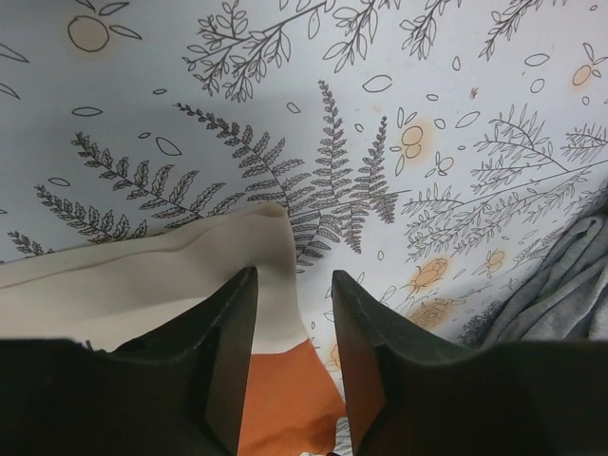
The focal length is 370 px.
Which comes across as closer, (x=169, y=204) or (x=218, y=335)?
(x=218, y=335)

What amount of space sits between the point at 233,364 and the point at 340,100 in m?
0.09

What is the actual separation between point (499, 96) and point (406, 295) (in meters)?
0.10

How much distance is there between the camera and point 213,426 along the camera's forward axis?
0.252 ft

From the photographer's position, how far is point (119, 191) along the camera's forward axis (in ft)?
0.37

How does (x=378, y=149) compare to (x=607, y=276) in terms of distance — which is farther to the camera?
(x=607, y=276)

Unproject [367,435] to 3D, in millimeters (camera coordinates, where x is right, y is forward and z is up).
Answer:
(15, 77, -42)

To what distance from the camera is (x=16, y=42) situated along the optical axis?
85 millimetres

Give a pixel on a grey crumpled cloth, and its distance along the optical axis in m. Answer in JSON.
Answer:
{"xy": [560, 285], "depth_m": 0.219}

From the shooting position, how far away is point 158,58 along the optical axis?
9.6 cm

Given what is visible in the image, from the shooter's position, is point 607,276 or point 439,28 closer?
point 439,28

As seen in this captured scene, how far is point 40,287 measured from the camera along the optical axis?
122 mm

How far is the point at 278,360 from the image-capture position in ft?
0.61

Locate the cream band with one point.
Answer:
(142, 285)

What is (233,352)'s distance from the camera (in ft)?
0.32

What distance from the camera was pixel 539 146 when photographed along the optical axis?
6.49 inches

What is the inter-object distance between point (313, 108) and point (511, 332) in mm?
202

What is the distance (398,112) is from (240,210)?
6.5 centimetres

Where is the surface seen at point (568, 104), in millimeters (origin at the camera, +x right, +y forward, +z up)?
(116, 156, 54)
